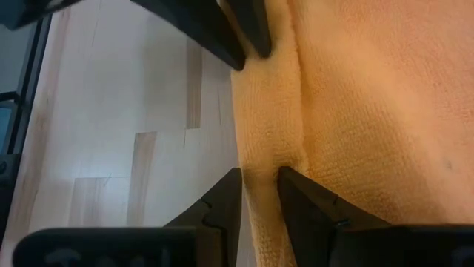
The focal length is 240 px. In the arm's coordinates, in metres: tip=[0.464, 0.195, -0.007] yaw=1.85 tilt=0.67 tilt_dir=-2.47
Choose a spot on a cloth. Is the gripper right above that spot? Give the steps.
Cloth: at (354, 103)
Spot straight below the gripper: (259, 175)
Gap right in the image ≈ 0.043 m
Gap up in the image ≈ 0.030 m
Image right, in the arm's axes = (cos(yaw), sin(yaw)) = (cos(1.85), sin(1.85)) = (-0.276, 0.961)
Image up, in the arm's axes = (-sin(yaw), cos(yaw)) = (-0.961, -0.276)
Move = gap right * image right + gap up * image up = 0.043 * (-0.276, 0.961) + 0.030 * (-0.961, -0.276) = (-0.041, 0.033) m
Goal = tip + move = (0.464, 0.195) + (-0.041, 0.033) = (0.423, 0.228) m
Distance to move = sqrt((-0.041)^2 + 0.033^2) = 0.053 m
Lined up (within 0.02 m)? 0.053 >= 0.02, so no
